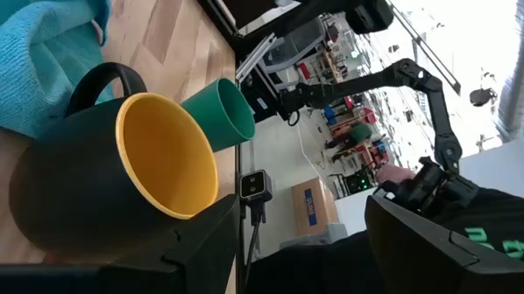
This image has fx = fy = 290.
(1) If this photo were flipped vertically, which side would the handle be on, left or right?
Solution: left
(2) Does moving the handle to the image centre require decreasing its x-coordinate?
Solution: no
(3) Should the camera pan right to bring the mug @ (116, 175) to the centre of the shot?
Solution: no
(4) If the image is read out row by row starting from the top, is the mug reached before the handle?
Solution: no
